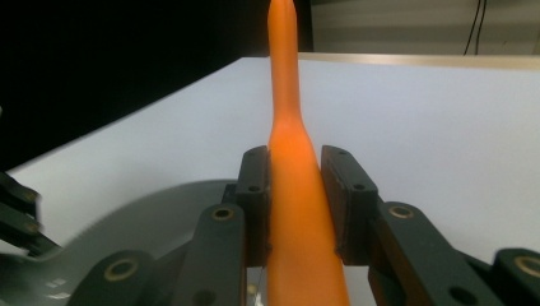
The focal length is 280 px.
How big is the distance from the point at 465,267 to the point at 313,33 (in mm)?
1631

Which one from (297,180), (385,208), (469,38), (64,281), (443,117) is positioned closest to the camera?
(385,208)

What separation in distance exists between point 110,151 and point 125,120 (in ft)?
0.305

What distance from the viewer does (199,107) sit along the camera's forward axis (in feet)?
1.319

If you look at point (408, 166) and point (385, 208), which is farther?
point (408, 166)

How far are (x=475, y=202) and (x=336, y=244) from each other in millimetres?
143

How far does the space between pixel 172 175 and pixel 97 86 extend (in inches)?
23.35

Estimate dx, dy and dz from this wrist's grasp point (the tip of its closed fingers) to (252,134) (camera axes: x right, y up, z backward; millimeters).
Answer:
(-27, 26, -190)

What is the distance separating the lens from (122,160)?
31.8cm

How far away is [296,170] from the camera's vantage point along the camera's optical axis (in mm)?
100

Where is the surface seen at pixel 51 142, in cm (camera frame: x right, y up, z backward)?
(-52.3, 2.5, -65.9)

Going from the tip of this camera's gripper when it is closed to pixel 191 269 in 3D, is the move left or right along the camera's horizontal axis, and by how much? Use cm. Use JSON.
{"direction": "left", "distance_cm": 2.4}

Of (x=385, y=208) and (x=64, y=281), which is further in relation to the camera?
(x=64, y=281)

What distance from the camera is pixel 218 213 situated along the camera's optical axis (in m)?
0.072

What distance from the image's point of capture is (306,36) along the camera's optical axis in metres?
1.258

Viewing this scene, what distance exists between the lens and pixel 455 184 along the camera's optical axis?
0.186m

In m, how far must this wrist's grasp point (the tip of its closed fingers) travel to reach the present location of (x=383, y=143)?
0.158

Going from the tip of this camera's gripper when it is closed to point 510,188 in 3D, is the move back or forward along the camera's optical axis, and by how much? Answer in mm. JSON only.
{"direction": "forward", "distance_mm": 62}

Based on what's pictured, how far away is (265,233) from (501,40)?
4.788ft

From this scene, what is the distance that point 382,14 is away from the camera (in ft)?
4.218

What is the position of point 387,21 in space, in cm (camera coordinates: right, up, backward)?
(55.5, 61.6, -129.0)

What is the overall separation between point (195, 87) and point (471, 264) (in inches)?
18.83

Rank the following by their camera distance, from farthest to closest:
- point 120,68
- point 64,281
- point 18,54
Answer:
point 120,68 → point 18,54 → point 64,281

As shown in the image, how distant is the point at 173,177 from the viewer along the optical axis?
0.265 m

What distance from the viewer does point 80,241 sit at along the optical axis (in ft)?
0.549

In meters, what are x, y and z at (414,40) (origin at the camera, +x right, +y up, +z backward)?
(0.669, 0.517, -1.268)

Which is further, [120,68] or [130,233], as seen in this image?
[120,68]
